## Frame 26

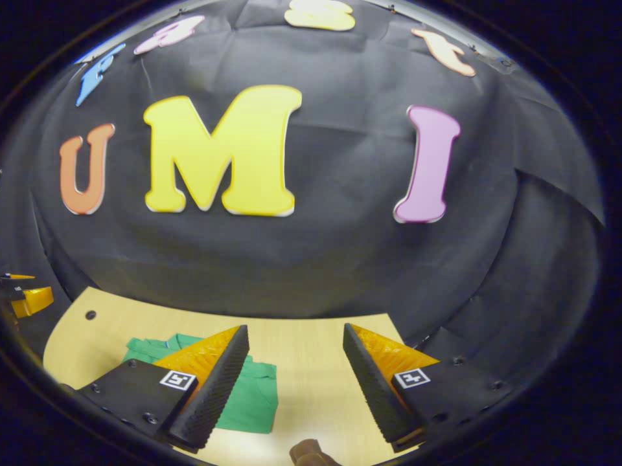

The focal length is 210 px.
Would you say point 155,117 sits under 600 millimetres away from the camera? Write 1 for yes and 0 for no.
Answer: 1
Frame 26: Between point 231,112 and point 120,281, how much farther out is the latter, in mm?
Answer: 106 millimetres
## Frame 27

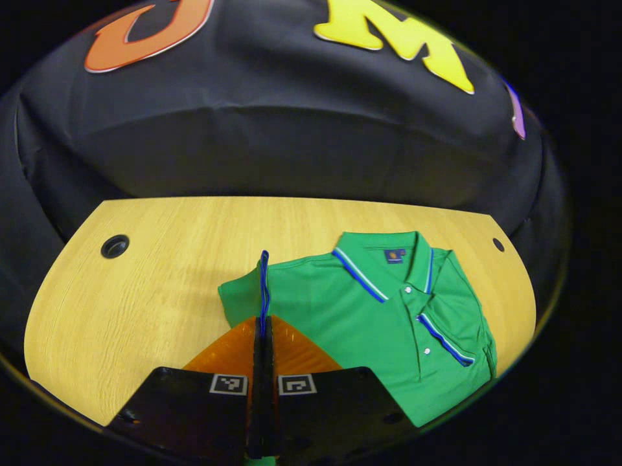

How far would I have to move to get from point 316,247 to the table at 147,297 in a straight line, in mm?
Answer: 223 millimetres
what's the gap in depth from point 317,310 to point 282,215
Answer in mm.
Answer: 114 millimetres
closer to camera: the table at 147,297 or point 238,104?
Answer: The table at 147,297
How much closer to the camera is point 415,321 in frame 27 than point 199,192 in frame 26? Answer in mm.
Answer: 182 millimetres
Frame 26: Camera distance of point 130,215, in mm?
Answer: 376 millimetres
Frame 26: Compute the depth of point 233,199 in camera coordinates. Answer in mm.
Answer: 400 millimetres
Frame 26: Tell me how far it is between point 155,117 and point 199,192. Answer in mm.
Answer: 251 millimetres
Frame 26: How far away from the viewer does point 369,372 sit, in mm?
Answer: 75 millimetres
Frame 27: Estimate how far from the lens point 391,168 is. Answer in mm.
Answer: 346 millimetres
